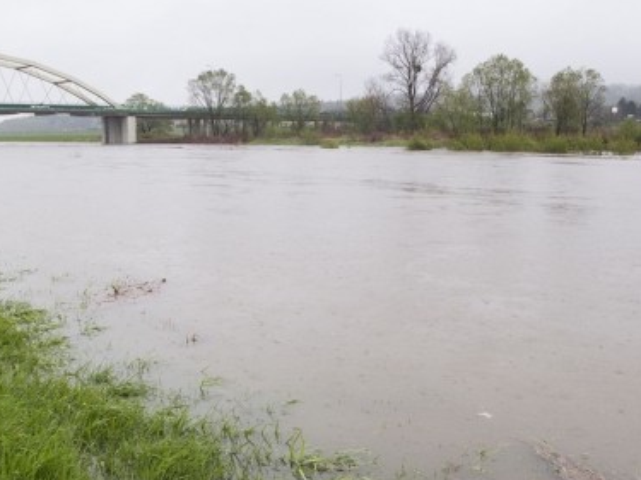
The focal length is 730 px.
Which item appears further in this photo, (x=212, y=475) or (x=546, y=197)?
(x=546, y=197)

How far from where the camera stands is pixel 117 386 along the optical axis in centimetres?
503

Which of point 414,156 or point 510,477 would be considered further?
point 414,156

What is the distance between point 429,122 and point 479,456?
70046 mm

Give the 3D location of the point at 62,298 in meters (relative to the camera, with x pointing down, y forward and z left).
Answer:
(0.65, 7.93, 2.90)

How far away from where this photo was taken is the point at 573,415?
15.8 ft

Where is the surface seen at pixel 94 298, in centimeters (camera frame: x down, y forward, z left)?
(65, 795, 253)

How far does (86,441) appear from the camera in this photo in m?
4.13

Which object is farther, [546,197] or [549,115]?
[549,115]

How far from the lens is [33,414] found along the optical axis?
4159 millimetres

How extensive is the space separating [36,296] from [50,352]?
2.36 meters

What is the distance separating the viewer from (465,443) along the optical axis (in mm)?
4394

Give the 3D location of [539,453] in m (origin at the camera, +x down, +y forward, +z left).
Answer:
(1.25, 4.27, -1.27)

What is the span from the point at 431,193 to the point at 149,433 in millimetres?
17773

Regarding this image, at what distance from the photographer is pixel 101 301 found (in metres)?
7.79

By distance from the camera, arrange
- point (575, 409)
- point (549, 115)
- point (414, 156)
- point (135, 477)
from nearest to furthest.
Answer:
point (135, 477)
point (575, 409)
point (414, 156)
point (549, 115)

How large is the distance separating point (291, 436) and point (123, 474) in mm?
1097

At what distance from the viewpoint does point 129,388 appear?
5.01 metres

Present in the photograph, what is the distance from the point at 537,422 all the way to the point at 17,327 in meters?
4.55

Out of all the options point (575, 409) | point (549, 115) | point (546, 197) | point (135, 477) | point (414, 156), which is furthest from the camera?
point (549, 115)

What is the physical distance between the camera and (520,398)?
5.12m

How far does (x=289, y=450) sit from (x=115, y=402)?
4.18ft

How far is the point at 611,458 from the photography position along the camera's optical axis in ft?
13.9
